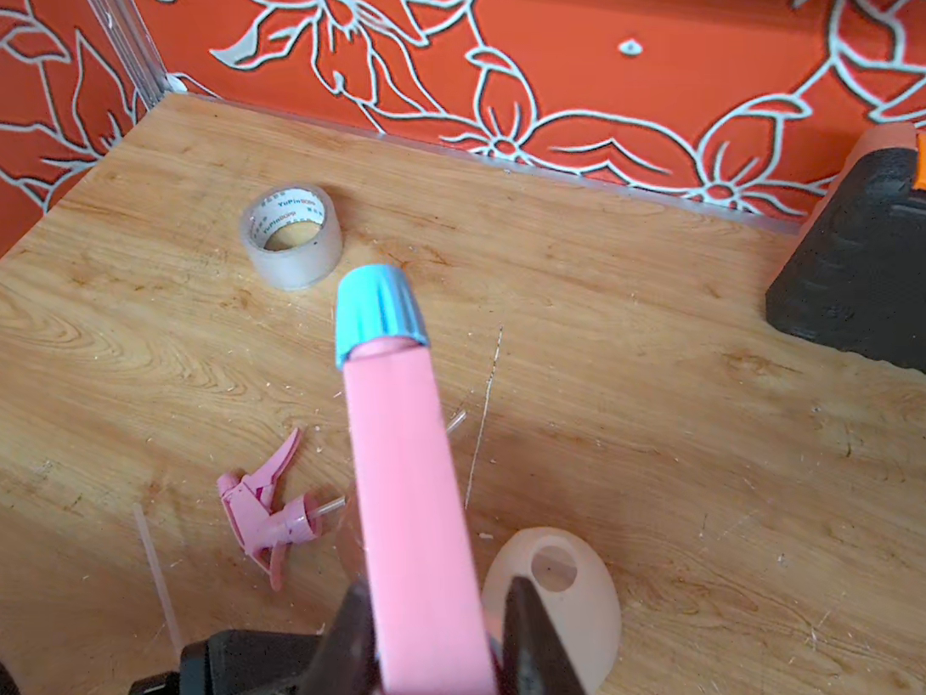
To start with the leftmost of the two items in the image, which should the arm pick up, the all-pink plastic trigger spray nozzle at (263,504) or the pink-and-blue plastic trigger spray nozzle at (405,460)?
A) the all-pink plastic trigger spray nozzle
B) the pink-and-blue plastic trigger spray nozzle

A) the all-pink plastic trigger spray nozzle

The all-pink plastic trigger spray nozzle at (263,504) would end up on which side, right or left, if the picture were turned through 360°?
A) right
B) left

B) left

